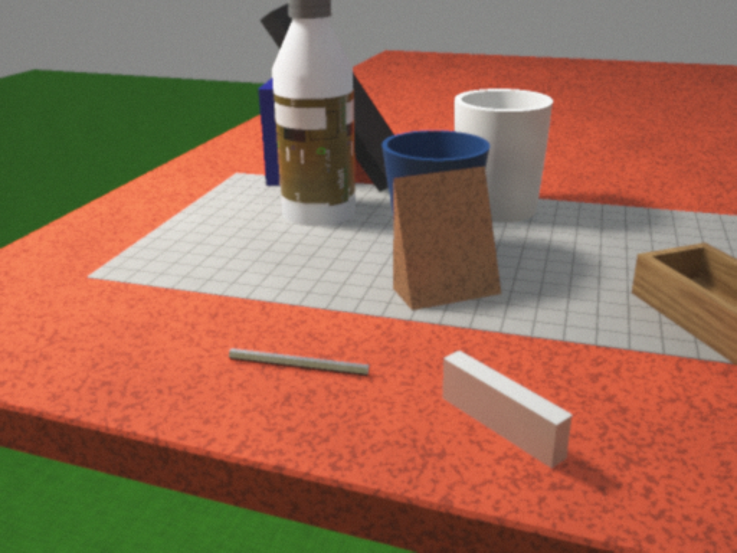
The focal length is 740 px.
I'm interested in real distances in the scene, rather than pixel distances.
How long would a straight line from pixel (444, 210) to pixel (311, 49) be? About 16.1 centimetres
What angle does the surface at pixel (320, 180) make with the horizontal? About 90°
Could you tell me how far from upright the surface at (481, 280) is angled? About 23°
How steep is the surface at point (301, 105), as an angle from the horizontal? About 90°
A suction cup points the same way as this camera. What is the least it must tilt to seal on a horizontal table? About 64°
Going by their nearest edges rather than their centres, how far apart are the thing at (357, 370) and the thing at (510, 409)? About 4.1 centimetres
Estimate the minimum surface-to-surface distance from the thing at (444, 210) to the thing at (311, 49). About 11.8 centimetres
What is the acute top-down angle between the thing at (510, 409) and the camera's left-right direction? About 51°
